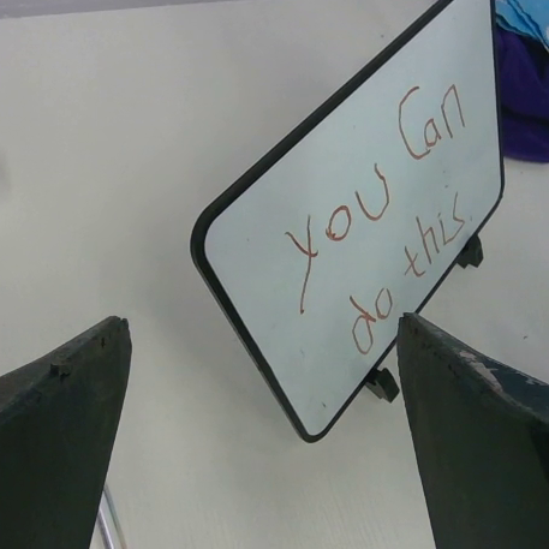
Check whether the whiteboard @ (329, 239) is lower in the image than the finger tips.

no

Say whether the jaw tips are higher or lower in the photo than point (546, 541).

higher

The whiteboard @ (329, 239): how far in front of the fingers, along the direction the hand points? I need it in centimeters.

12.8

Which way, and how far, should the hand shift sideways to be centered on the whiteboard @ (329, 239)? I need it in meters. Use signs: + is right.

+0.039

